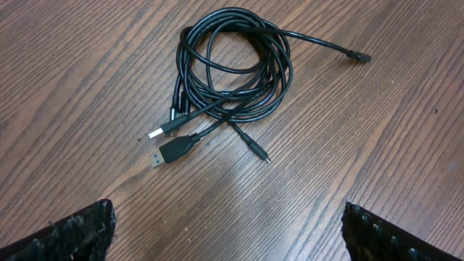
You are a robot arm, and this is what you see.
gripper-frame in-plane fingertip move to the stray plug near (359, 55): right: 14.1 centimetres, up: 3.3 centimetres
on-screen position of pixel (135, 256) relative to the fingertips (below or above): below
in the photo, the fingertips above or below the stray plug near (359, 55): below
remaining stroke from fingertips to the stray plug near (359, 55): 19.9 centimetres
